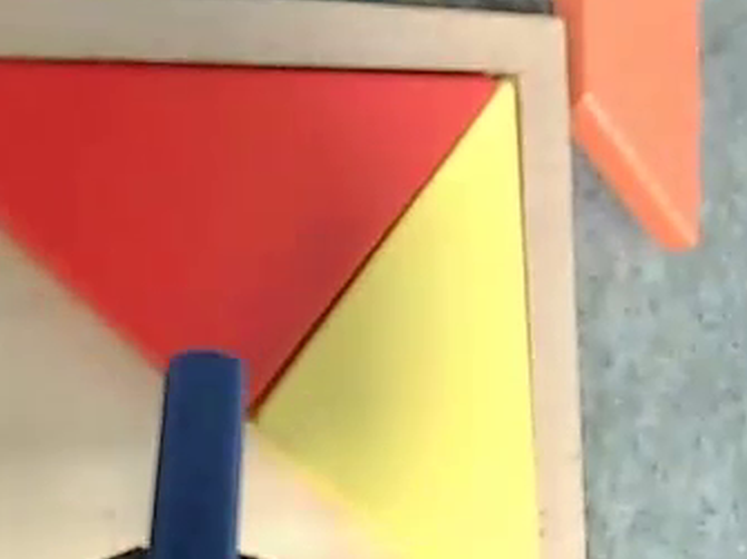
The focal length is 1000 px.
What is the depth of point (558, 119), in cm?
16.6
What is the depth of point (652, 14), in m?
0.171
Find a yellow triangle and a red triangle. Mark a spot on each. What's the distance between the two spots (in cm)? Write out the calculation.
Yellow triangle: at (404, 399), depth ≈ 15.6 cm
Red triangle: at (206, 203), depth ≈ 14.1 cm
Offset across the image ≈ 4.1 cm
Depth offset = 15.6 - 14.1 = 1.5 cm
Distance = sqrt(offset across the image^2 + depth offset^2) = sqrt(4.1^2 + 1.5^2) = 4.4 cm
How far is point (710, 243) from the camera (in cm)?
19.3
